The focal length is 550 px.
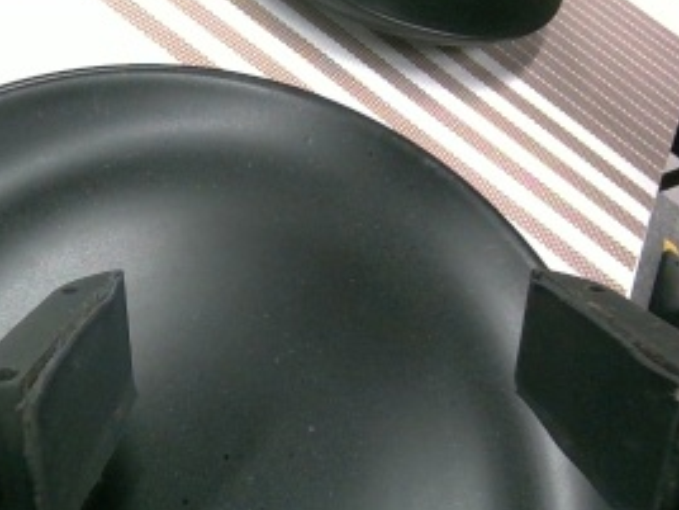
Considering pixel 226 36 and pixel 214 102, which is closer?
pixel 214 102

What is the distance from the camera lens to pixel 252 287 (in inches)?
5.99

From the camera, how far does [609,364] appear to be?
81 millimetres

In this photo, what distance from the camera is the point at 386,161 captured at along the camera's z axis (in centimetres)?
17.5

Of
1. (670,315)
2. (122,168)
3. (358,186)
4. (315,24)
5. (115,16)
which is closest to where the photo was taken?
(122,168)

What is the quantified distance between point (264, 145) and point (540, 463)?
0.119 m

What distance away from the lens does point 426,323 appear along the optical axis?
16.8cm

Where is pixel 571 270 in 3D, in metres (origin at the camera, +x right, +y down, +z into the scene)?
(0.094, 0.006, 0.239)

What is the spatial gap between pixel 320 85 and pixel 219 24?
0.158 ft

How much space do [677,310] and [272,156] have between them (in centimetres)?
153.9

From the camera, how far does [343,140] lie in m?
0.172

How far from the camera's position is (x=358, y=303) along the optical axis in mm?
164

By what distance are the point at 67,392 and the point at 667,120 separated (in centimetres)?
35.3

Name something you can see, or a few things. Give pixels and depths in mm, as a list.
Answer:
- plate [267, 282]: 155 mm

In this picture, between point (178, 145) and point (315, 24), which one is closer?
point (178, 145)

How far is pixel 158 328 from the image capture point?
13.5 cm

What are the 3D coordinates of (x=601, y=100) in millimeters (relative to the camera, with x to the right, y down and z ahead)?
(139, -83, 314)

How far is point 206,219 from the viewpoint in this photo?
0.506 ft
